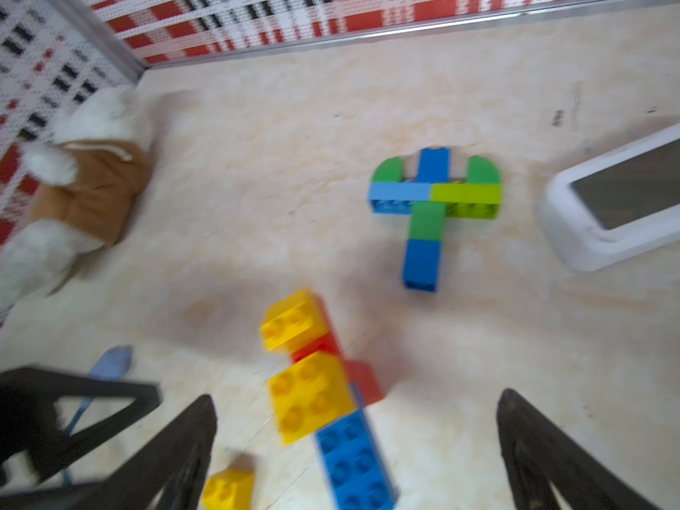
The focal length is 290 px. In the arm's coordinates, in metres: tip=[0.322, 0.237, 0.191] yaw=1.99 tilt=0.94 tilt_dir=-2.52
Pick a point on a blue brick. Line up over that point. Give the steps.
Blue brick: pixel (354, 466)
Spot straight below the gripper: (406, 404)
Offset right in the image ≈ -0.021 m
Offset up in the image ≈ -0.028 m
Image right, in the arm's axes = (cos(yaw), sin(yaw)) = (cos(1.99), sin(1.99)) = (-0.407, 0.913)
Image up, in the arm's axes = (-sin(yaw), cos(yaw)) = (-0.913, -0.407)
Move = offset right × image right + offset up × image up = -0.021 × (-0.407, 0.913) + (-0.028) × (-0.913, -0.407) = (0.034, -0.008) m
New position = tip + move = (0.322, 0.237) + (0.034, -0.008) = (0.356, 0.229) m
Length of the move = √(0.034² + (-0.008)²) = 0.035 m
Lined up before moving (within 0.02 m)? 0.035 ≥ 0.02, so no
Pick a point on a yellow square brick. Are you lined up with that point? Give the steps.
Yellow square brick: pixel (227, 491)
Spot straight below the gripper: (406, 404)
Offset right in the image ≈ -0.153 m
Offset up in the image ≈ -0.063 m
Image right, in the arm's axes = (cos(yaw), sin(yaw)) = (cos(1.99), sin(1.99)) = (-0.407, 0.913)
Image up, in the arm's axes = (-sin(yaw), cos(yaw)) = (-0.913, -0.407)
Move = offset right × image right + offset up × image up = -0.153 × (-0.407, 0.913) + (-0.063) × (-0.913, -0.407) = (0.120, -0.114) m
New position = tip + move = (0.322, 0.237) + (0.120, -0.114) = (0.442, 0.123) m
Length of the move = √(0.120² + (-0.114)²) = 0.166 m
Lined up (within 0.02 m)? 0.166 ≥ 0.02, so no
